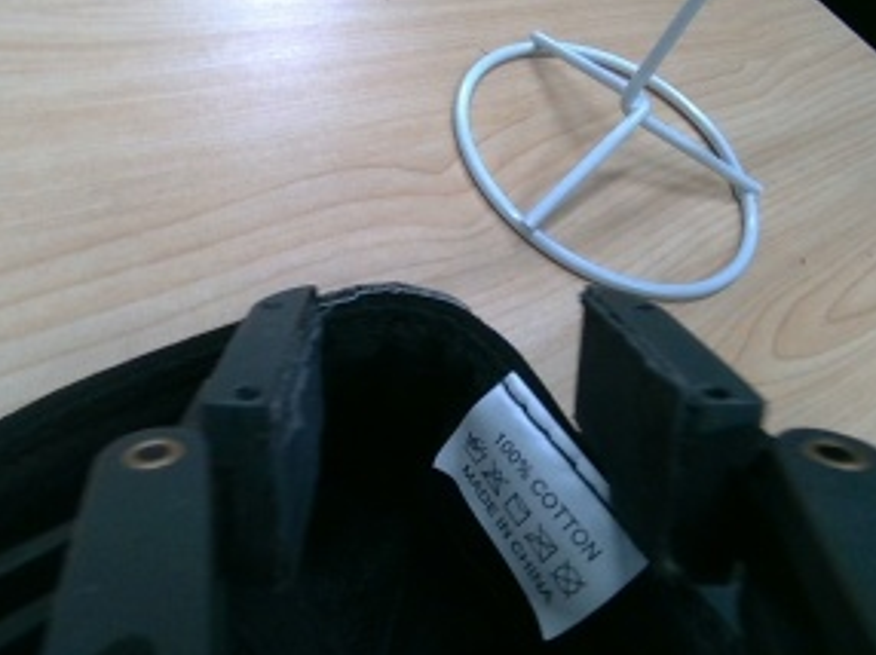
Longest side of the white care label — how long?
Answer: Probably 34 millimetres.
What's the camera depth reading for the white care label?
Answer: It's roughly 95 millimetres from the lens.
